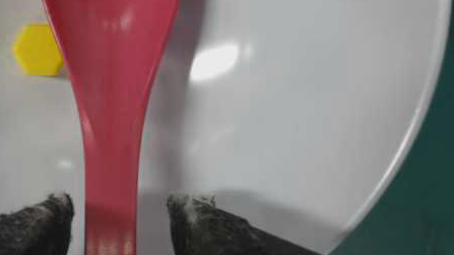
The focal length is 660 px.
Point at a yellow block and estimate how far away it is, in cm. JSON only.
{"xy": [37, 50], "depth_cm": 17.9}
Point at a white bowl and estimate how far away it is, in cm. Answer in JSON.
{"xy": [299, 81], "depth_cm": 17.2}
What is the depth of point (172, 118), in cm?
19.0
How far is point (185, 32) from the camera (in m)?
0.187
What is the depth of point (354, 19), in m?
0.157
